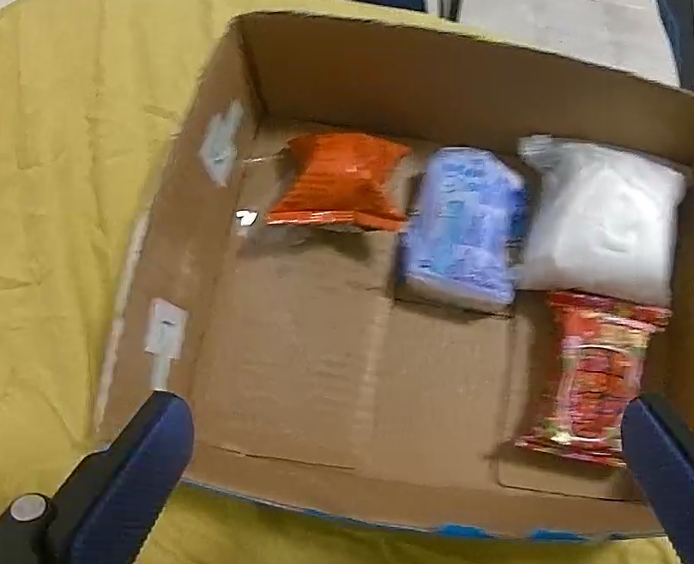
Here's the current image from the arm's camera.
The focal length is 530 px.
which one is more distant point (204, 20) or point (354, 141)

point (204, 20)

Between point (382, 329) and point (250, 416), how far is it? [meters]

0.105

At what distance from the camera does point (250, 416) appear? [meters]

0.337

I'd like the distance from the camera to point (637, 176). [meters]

0.307

